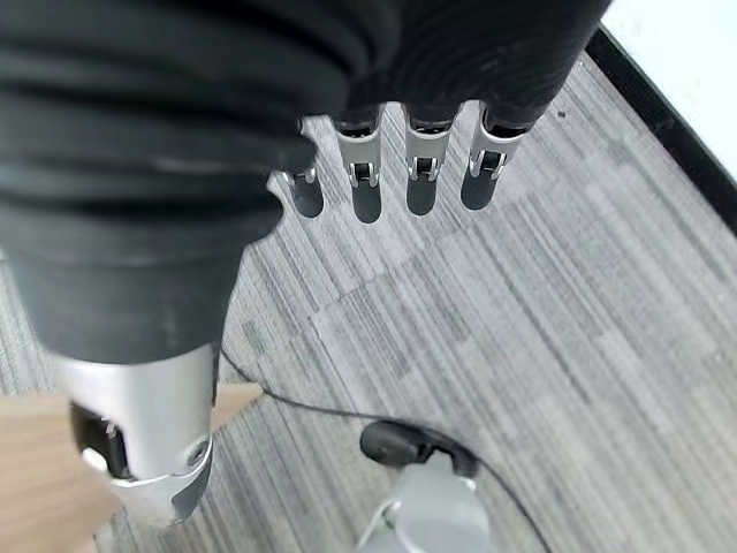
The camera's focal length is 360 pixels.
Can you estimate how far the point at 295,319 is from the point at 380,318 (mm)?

154

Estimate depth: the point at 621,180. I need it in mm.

602

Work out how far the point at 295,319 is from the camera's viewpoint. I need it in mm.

652

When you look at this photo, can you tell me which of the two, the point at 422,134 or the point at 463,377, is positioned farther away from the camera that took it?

point at 463,377

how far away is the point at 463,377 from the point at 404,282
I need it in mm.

183

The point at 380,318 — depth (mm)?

626

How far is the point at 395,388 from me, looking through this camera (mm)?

601

